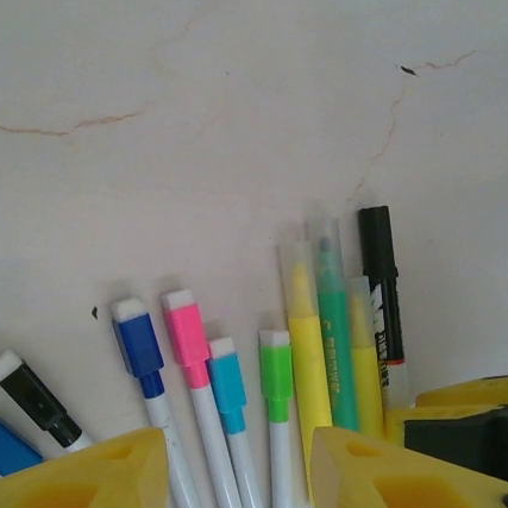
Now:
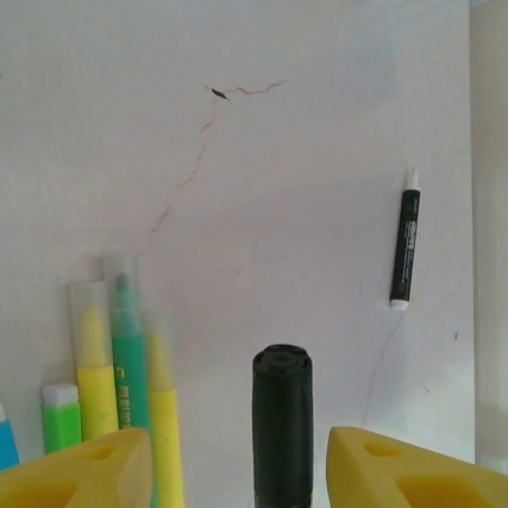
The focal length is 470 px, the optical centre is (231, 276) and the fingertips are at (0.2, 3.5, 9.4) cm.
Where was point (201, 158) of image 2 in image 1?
[392, 133]
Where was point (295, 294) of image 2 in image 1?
[492, 267]
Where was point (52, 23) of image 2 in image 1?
[265, 25]
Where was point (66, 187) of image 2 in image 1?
[276, 161]
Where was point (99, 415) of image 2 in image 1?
[308, 359]
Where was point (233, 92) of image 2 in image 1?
[422, 67]
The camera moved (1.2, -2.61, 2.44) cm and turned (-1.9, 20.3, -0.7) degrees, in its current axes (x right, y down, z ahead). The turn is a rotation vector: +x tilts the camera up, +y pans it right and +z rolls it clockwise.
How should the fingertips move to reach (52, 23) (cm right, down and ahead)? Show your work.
Match in image 1: (265, 25)
Lens distortion: small
Without the rotation = (265, 25) rotated by (1.9, -20.3, 0.7) degrees = (97, -6)
Disparity in x = 97 - 52 = 45 px
Pixels from centre = 97 - 231 = -134 px
Depth = (focal length · move right - pixels from centre · move ahead) / disparity = (470 · 1.2 - (-134) · 2.44) / 45 = (564 - (-326.96)) / 45 = 890.96 / 45 = 19.8 cm
Right of the camera ≈ -7.6 cm
Down from the camera ≈ -10.8 cm
From the fingertips = (right, down, depth) - fingertips = (-7.6, -10.8, 19.8) - (0.2, 3.5, 9.4) = (-7.8, -14.3, 10.4) cm
Between the fingers? no
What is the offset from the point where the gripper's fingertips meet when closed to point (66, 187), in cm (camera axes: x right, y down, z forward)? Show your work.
Match in image 1: (276, 161)
Lens distortion: small
Without the rotation = (276, 161) rotated by (1.9, -20.3, 0.7) degrees = (108, 140)
Disparity in y = 140 - 187 = -47 px
Pixels from centre = 140 - 276 = -136 px
Depth = (focal length · move down - pixels from centre · move ahead) / disparity = (470 · (-2.61) - (-136) · 2.44) / (-47) = (-1226.7 - (-331.84)) / (-47) = -894.86 / (-47) = 19.0 cm
Right of the camera = (x - centre x) · depth / focal length = (66 - 231) · 19.0 / 470 = -6.7 cm
Down from the camera = (y - centre y) · depth / focal length = (187 - 276) · 19.0 / 470 = -3.6 cm
From the fingertips = (right, down, depth) - fingertips = (-6.7, -3.6, 19.0) - (0.2, 3.5, 9.4) = (-6.9, -7.1, 9.6) cm
Between the fingers? no
